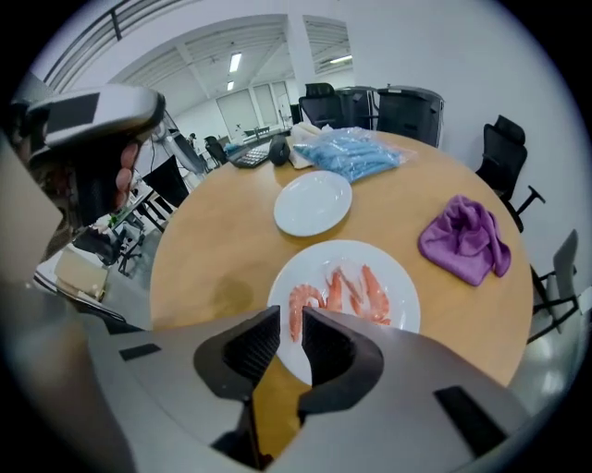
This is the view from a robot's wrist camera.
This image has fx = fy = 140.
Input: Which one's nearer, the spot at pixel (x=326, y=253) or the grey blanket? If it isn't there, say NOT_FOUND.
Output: NOT_FOUND
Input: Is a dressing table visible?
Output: No
Input: What is the depth value of the blue bag? [inches] Round it. Number only. If it isn't there, say NOT_FOUND.
Output: 11
Input: Do you see an empty plate anywhere?
Output: Yes
Input: Find a round white plate and give the pixel. If it isn't there, say NOT_FOUND.
Output: (x=347, y=255)
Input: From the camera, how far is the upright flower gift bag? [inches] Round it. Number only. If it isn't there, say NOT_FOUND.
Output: NOT_FOUND
Input: Estimate the distance from the camera to the spot at pixel (x=268, y=189). [inches] Round it. Number only.
Output: 12
Input: What's the camera's distance to the spot at pixel (x=215, y=130)? [inches] Round it. Number only.
Output: 151
